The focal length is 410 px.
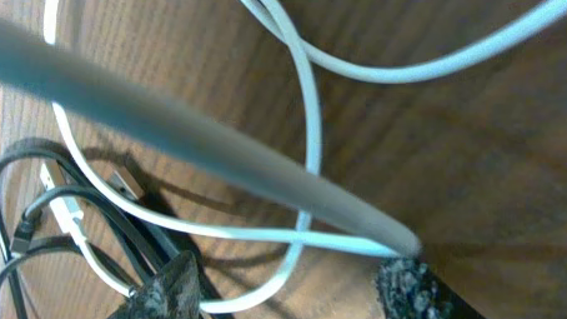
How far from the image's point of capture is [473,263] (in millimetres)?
85

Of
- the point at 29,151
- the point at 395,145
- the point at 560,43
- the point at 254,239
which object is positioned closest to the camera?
the point at 560,43

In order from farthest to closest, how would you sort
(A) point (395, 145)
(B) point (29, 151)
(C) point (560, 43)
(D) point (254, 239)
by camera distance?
(B) point (29, 151) > (D) point (254, 239) > (A) point (395, 145) > (C) point (560, 43)

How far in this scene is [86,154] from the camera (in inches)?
5.96

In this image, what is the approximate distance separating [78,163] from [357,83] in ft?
0.359

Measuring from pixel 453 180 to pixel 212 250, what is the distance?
3.02 inches

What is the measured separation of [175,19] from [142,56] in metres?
0.019

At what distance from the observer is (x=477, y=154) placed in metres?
0.078

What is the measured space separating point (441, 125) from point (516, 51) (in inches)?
0.73

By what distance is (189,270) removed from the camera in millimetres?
85

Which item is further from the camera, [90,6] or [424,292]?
[90,6]

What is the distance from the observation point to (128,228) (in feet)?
0.449

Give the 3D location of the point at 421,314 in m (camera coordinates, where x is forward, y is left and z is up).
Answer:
(0.067, -0.023, -0.025)

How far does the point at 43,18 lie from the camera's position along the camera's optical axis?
0.142m

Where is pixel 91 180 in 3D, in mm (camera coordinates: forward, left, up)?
(142, 67, -7)

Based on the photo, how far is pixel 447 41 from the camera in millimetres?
75

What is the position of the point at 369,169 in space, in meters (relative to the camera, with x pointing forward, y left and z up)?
(0.092, -0.019, -0.002)

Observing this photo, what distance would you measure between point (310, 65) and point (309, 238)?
0.044 meters

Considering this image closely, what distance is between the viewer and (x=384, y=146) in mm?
88

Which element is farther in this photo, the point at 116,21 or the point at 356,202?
the point at 116,21

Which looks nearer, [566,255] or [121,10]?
[566,255]

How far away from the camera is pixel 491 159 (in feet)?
0.254
